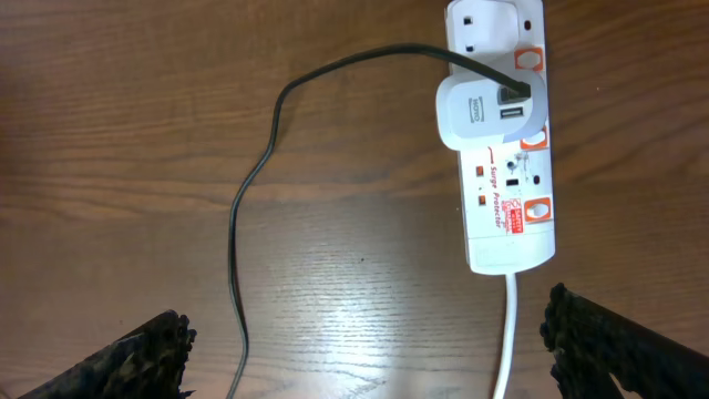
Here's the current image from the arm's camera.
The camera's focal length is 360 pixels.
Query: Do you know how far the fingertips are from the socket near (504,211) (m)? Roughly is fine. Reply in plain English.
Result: From the fingertips, the distance to the socket near (504,211) comes to 0.21 metres.
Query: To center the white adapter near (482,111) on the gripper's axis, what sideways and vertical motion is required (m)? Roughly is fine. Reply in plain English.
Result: In the tool frame, pointing the fingers straight at the white adapter near (482,111) calls for a shift of 0.08 metres right and 0.03 metres up.
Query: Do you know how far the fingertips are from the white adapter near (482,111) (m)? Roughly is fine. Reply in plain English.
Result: From the fingertips, the distance to the white adapter near (482,111) comes to 0.18 metres.
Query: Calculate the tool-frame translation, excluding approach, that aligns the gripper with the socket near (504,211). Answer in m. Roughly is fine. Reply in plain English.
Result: The sideways and vertical offset from the gripper's axis to the socket near (504,211) is 0.11 metres right and 0.05 metres down.
